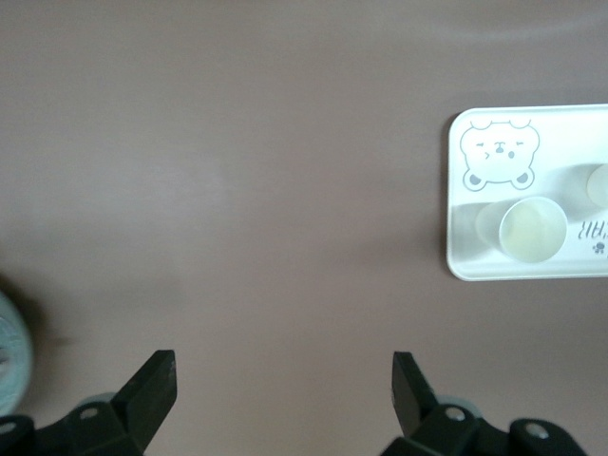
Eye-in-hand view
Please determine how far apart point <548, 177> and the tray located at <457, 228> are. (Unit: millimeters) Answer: 136 millimeters
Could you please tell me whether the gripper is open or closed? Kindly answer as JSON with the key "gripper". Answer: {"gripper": "open"}
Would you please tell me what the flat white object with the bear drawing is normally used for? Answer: It is normally used for holding or carrying items such as cups, food or drinks.
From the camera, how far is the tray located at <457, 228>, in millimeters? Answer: 487 millimeters
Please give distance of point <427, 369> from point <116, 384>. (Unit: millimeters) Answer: 442 millimeters
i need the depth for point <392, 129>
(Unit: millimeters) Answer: 474 millimeters
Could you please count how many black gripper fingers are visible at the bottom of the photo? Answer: There are two black gripper fingers visible.
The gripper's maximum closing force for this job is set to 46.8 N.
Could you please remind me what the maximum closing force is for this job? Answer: 46.8 N
